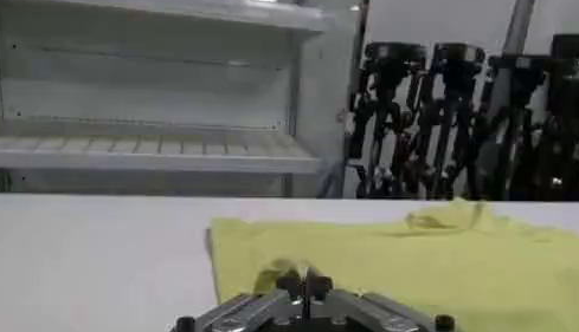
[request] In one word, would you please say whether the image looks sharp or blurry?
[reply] Blurry
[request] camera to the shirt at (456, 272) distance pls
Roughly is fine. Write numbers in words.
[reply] Forty-one centimetres
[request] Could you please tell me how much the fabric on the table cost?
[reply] Sorry, the photo can't show that.
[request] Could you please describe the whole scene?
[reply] A yellow piece of fabric, which looks like a shirt, lies on a white table, with the gripper's fingers visible at the bottom edge. Behind the table are pale, empty-looking shelves on the left and several black tripods standing on the right.
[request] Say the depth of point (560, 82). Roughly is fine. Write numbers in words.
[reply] One hundred twenty-nine centimetres
